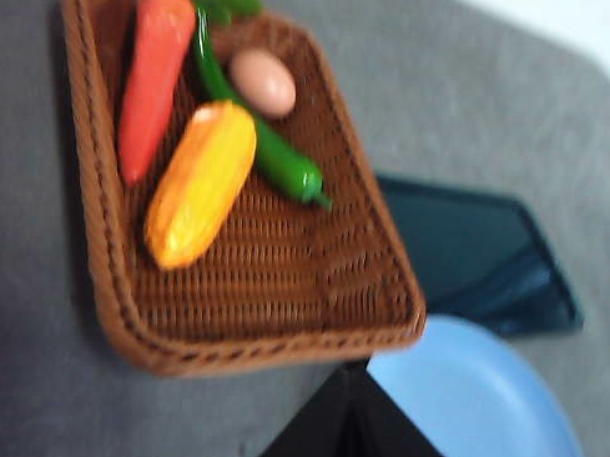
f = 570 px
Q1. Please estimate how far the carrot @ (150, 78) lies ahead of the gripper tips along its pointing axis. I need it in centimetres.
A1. 27.5 cm

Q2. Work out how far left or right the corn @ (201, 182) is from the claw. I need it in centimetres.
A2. Left 8.9 cm

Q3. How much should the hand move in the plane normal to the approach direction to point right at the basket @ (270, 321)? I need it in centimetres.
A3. Left 5.3 cm, down 10.1 cm

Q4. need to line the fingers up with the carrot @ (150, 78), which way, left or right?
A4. Left

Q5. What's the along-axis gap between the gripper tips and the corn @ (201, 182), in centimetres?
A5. 21.8 cm

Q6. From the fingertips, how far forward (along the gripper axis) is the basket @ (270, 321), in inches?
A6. 8.6 in

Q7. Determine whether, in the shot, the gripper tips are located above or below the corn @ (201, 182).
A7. Below

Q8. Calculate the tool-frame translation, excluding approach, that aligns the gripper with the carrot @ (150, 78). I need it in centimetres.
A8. Left 13.0 cm, up 4.5 cm

